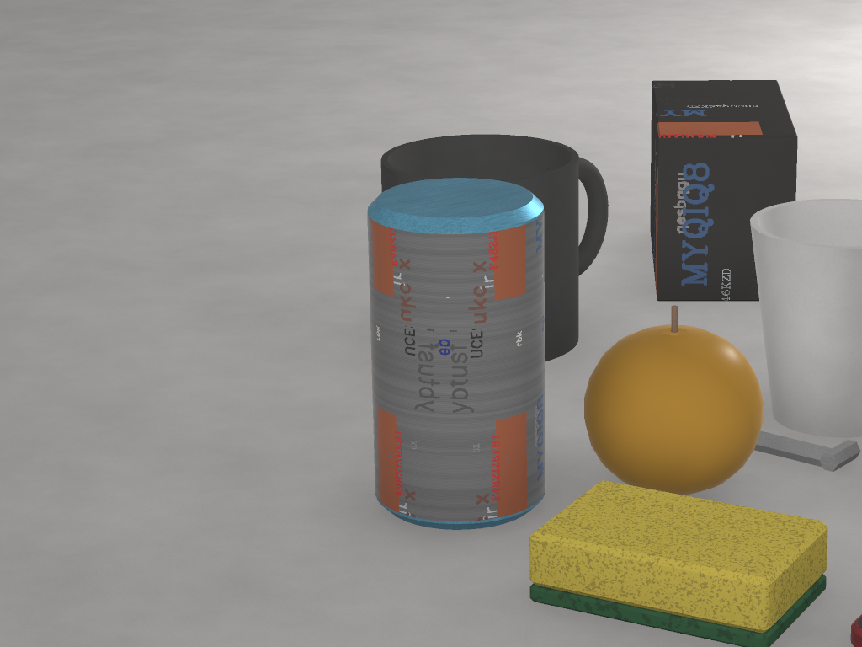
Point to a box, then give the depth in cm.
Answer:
[715, 182], 113.9 cm

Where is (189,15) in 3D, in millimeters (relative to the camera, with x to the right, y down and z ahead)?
(-195, -249, 1914)

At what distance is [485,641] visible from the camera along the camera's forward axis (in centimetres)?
80.0

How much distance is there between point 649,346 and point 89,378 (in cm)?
29.0

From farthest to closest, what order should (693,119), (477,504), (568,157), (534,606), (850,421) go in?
(693,119) → (568,157) → (850,421) → (477,504) → (534,606)

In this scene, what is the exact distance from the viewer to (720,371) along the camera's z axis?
2.932ft

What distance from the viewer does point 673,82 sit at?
1.249 meters

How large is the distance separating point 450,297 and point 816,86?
2.670 feet

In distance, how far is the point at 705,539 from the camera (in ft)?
2.669

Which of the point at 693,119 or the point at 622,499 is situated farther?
the point at 693,119

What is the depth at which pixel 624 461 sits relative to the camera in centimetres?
90.0

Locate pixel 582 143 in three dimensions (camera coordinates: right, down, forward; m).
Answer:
(0.095, -0.112, 1.473)

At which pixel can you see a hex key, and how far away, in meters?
(808, 451), 0.948 meters

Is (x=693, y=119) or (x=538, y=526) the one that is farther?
(x=693, y=119)

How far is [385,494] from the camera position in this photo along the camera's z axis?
0.901 metres

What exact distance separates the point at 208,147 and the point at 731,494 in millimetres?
641

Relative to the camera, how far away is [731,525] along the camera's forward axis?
2.707 feet

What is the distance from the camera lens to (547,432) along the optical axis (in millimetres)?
990

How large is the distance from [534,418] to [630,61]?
0.855 meters
